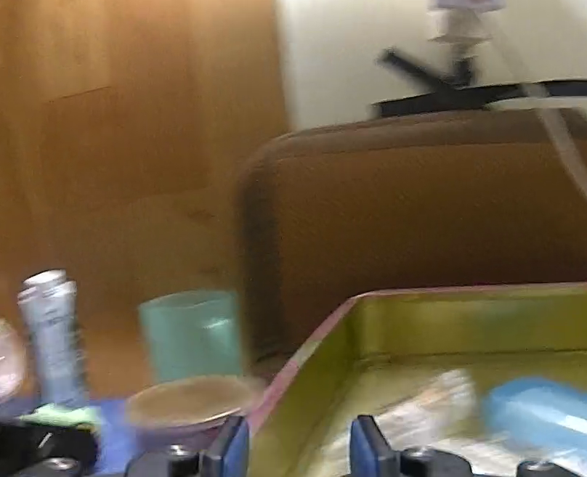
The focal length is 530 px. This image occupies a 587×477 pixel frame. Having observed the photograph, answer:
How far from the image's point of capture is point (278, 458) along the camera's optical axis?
0.261 m

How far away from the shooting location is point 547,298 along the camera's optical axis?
41.5cm

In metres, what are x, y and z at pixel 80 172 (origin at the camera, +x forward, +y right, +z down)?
(0.548, -0.228, -0.075)

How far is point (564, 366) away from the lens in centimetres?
40.9

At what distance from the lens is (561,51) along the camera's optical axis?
47.7cm

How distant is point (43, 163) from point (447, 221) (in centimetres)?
42.8

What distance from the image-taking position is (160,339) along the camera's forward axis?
43.9 cm

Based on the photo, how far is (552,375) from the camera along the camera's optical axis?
0.398 metres

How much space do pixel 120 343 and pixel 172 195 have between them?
170 mm

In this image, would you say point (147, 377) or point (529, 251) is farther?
point (147, 377)

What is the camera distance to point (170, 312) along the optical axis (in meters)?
0.431

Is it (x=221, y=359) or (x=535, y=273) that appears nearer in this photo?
(x=221, y=359)

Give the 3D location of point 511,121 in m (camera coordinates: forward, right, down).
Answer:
(0.469, 0.202, -0.113)

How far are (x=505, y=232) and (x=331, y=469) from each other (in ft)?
0.930

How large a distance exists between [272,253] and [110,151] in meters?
0.206

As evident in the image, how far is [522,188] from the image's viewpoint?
46.3 cm

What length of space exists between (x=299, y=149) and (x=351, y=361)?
20.0 cm

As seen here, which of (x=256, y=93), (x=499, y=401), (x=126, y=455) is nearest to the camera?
(x=499, y=401)

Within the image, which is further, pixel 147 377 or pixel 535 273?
pixel 147 377

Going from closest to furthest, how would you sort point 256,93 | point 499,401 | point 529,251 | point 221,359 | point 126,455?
point 499,401, point 126,455, point 221,359, point 529,251, point 256,93

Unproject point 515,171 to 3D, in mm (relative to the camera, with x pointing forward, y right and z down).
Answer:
(463, 202, -65)

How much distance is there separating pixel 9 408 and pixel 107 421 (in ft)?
0.458

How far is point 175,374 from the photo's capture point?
1.423 feet
